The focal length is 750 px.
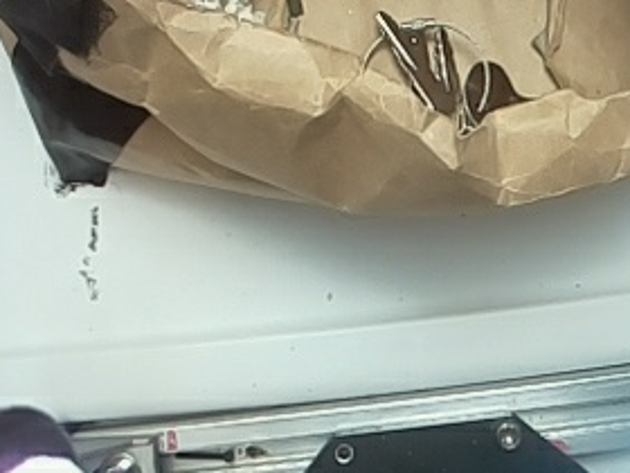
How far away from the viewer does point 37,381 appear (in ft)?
0.95

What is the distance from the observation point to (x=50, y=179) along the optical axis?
0.953 feet

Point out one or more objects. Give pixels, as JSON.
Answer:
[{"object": "desk", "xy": [397, 293]}]

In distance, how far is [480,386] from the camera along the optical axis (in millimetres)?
285

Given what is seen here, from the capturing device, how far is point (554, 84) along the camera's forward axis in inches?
10.94

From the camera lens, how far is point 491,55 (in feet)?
0.92

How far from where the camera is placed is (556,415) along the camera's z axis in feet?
0.92
